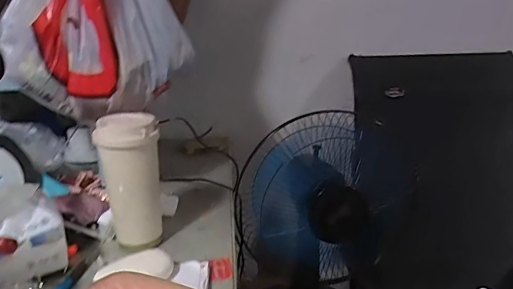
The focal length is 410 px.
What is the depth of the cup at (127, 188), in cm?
59.2
